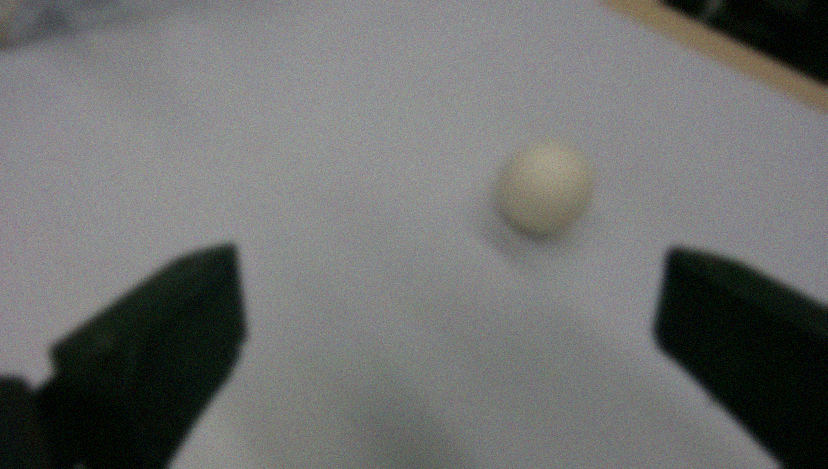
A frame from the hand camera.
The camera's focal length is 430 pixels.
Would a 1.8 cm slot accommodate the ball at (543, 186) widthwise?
no
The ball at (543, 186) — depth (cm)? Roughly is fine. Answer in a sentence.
The depth of the ball at (543, 186) is 17 cm.
